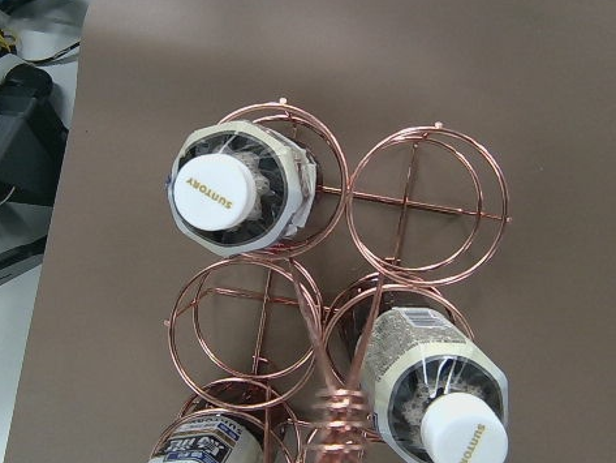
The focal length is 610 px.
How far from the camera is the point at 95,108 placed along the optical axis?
44.8 centimetres

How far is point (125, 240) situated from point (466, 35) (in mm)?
292

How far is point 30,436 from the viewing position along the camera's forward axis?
18.53 inches

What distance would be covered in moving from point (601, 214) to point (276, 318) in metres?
0.246

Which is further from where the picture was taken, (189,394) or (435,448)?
(189,394)

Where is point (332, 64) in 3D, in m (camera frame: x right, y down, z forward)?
(0.018, -0.122, 0.440)

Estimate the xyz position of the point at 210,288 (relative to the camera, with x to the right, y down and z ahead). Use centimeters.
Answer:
(-7.4, 4.3, 45.5)

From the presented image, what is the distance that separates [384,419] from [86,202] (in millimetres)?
291

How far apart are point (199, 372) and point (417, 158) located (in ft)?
0.749

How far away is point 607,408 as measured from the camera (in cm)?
45.1

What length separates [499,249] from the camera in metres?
0.445

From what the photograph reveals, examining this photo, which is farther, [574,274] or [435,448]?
[574,274]

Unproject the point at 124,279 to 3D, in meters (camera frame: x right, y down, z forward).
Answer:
(-0.140, 0.037, 0.458)

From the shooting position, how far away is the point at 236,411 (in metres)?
0.355

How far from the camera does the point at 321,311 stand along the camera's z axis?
1.464ft

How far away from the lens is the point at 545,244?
17.46 inches

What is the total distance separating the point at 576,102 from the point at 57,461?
18.62 inches

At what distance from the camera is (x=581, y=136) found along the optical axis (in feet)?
1.433

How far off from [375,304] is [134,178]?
8.69 inches

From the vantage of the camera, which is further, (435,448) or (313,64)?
(313,64)

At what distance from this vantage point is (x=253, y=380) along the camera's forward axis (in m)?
0.440
